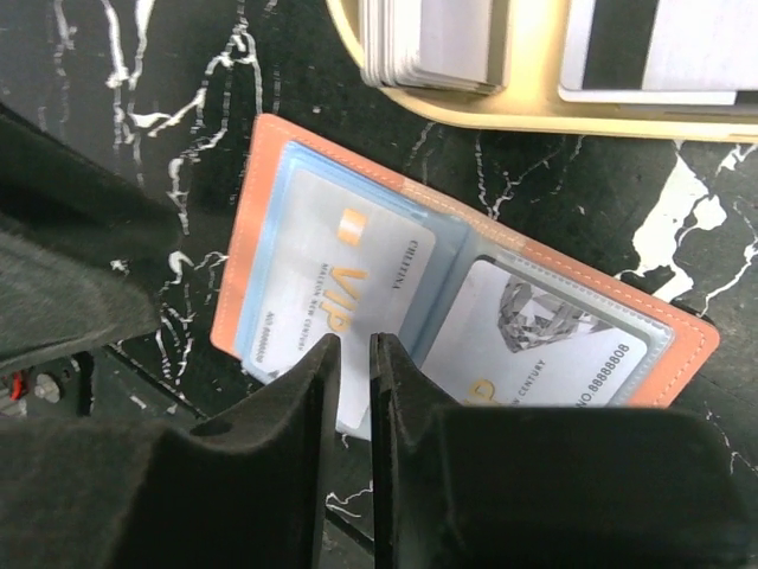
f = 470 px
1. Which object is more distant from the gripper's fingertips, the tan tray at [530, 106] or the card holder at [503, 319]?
The tan tray.
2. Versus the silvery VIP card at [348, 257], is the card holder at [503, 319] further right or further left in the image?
Right.
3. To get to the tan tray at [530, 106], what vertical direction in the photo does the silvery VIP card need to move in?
Up.
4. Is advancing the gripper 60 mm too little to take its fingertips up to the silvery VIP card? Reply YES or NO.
NO.
